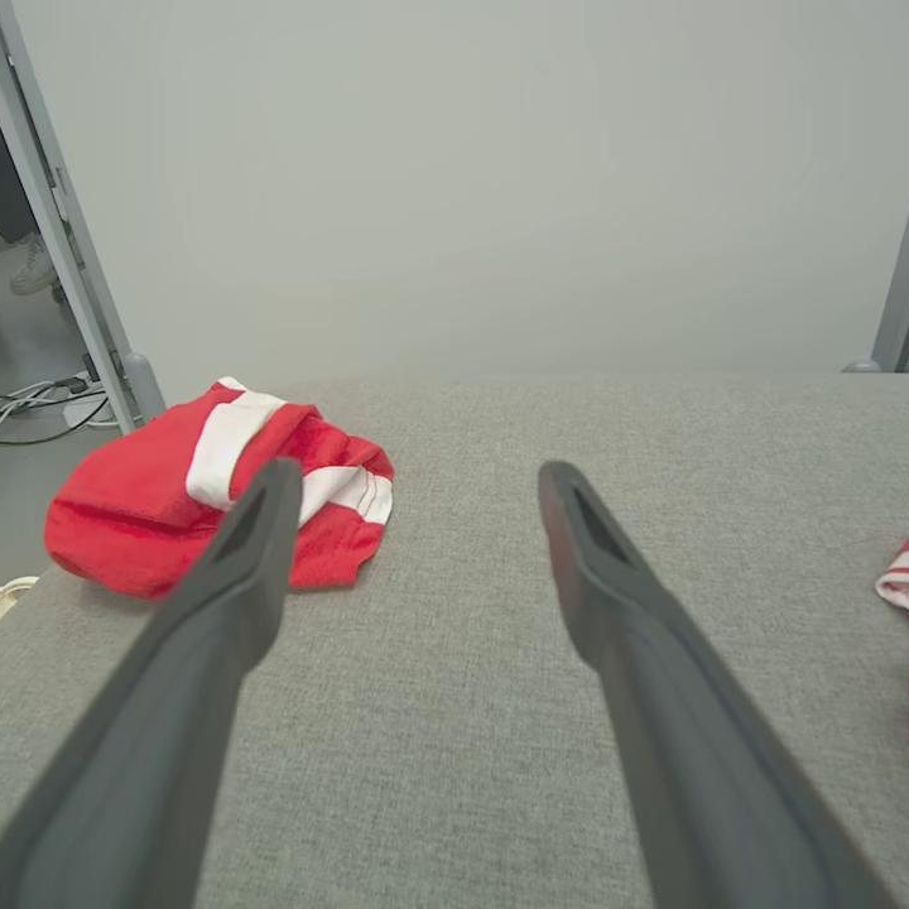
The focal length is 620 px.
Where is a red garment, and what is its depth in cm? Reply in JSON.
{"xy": [150, 490], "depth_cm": 28.3}
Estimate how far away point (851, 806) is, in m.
0.179
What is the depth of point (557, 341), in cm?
73.7
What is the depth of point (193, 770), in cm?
6.4
